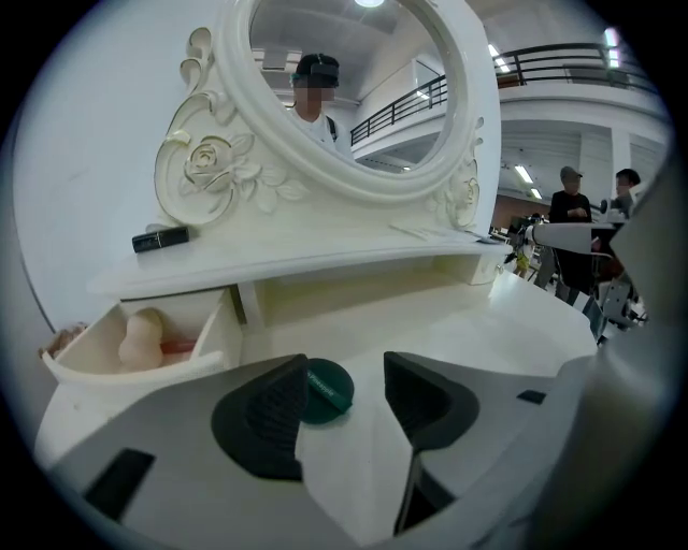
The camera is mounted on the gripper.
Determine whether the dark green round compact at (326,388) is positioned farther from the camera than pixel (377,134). no
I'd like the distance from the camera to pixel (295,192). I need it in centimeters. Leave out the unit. 20.8
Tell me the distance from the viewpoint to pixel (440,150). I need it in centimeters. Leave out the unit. 27.1
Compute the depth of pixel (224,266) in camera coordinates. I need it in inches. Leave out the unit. 4.0
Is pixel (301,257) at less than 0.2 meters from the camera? yes
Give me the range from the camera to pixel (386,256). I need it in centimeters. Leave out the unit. 16.4
